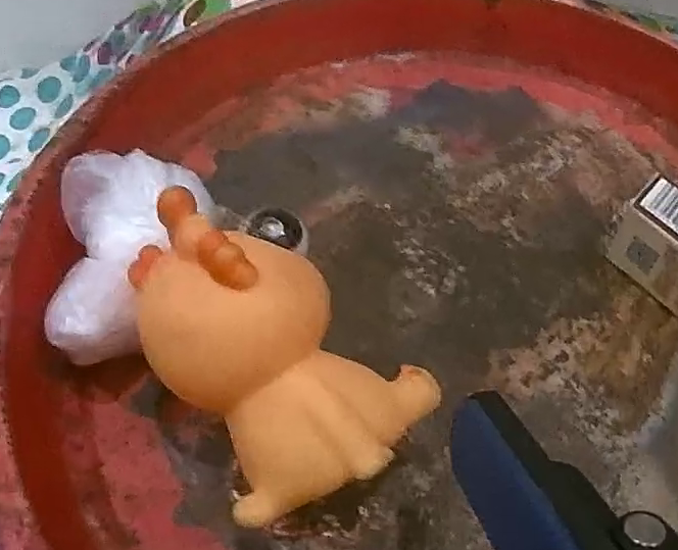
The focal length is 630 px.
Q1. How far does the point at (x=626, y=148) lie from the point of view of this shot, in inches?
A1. Approximately 10.4 in.

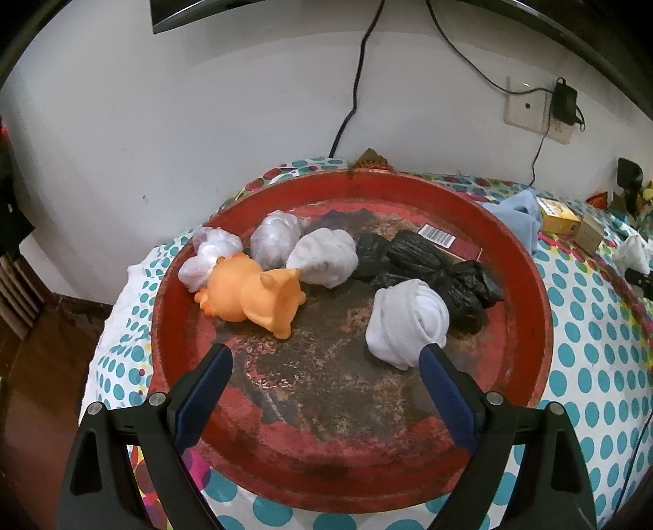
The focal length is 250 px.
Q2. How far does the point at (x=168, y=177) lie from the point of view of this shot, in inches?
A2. Approximately 16.6 in.

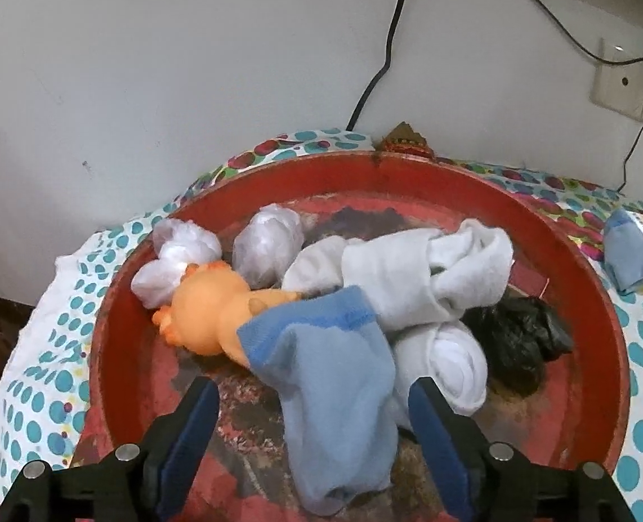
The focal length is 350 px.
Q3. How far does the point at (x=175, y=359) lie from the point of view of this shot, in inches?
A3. Approximately 7.6 in.

